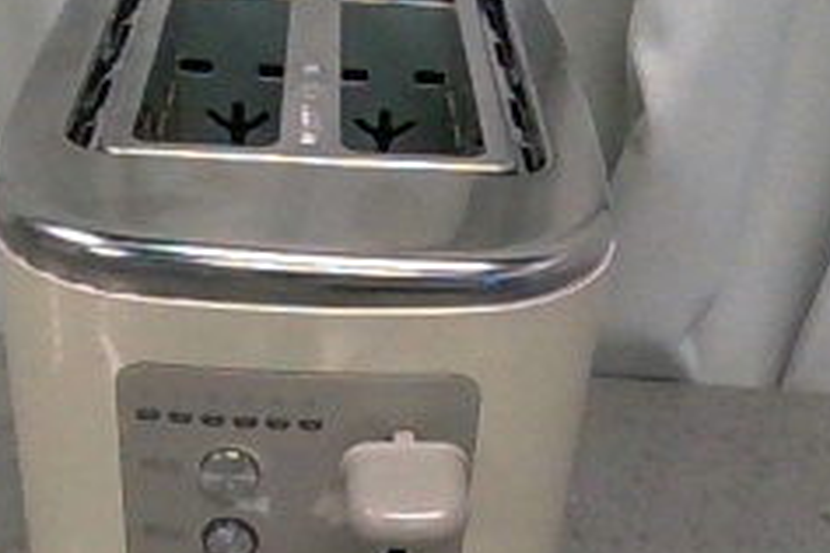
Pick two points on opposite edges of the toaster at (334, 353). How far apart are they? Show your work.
Physical size: about 13.8 cm
Opposite edges: (8, 345), (585, 360)
Size in pixels = sqrt((585 - 8)^2 + (360 - 345)^2) = 577 px
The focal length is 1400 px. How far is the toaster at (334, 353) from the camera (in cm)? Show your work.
Depth = focal length * physical size / size in pixels = 1400 * 13.8 / 577 = 33.5 cm
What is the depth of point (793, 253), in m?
0.591
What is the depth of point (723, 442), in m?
0.590
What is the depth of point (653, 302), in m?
0.592
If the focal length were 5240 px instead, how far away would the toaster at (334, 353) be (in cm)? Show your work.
Depth = focal length * physical size / size in pixels = 5240 * 13.8 / 577 = 125.3 cm
